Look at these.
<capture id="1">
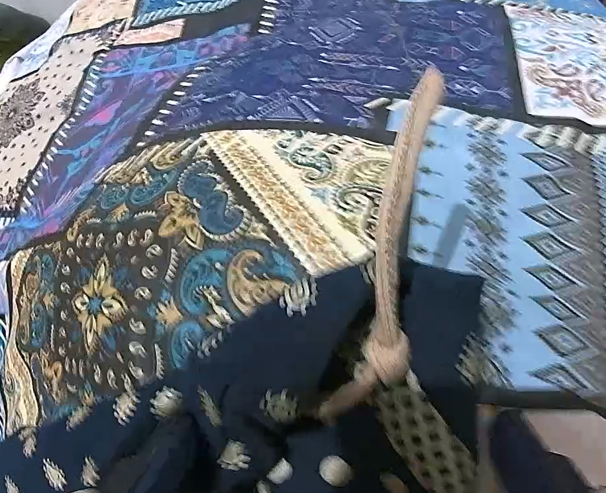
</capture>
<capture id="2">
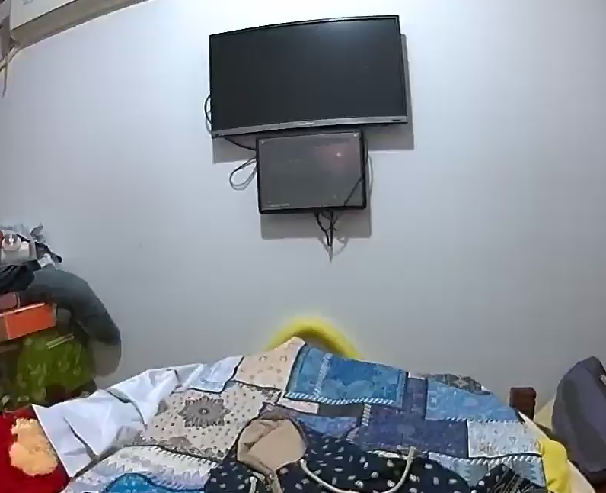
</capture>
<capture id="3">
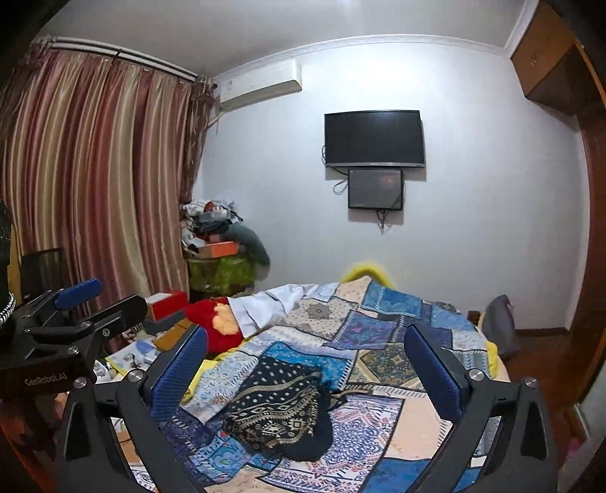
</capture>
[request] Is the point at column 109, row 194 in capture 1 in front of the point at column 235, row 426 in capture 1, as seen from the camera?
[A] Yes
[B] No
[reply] [B] No
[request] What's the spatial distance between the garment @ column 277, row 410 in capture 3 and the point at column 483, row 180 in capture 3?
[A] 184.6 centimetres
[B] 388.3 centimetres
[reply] [A] 184.6 centimetres
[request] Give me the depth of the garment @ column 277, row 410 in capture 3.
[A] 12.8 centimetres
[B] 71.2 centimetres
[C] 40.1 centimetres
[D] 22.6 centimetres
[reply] [C] 40.1 centimetres
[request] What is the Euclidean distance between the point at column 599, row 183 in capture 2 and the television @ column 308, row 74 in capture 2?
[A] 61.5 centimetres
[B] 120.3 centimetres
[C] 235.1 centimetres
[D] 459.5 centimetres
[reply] [B] 120.3 centimetres
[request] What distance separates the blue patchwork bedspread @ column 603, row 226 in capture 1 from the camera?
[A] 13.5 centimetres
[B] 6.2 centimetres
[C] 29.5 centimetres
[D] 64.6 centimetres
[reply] [A] 13.5 centimetres
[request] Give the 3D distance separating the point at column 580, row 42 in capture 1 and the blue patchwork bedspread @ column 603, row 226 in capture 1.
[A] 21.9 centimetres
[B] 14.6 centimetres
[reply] [B] 14.6 centimetres
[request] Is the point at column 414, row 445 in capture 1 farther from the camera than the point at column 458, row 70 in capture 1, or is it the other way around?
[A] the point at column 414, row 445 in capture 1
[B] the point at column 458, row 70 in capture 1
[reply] [B] the point at column 458, row 70 in capture 1
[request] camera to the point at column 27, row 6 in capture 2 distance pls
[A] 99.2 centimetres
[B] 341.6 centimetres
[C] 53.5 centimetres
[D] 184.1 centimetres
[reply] [D] 184.1 centimetres
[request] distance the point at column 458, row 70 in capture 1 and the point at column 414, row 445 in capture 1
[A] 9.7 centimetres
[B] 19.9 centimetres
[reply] [B] 19.9 centimetres
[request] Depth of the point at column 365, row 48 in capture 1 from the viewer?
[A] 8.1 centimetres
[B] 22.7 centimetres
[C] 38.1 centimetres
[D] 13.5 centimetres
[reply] [B] 22.7 centimetres
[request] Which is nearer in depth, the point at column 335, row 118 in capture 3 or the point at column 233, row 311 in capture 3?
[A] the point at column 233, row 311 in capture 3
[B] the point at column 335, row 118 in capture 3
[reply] [A] the point at column 233, row 311 in capture 3
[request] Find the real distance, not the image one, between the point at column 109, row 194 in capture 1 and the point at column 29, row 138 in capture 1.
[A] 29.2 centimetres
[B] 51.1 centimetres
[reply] [A] 29.2 centimetres
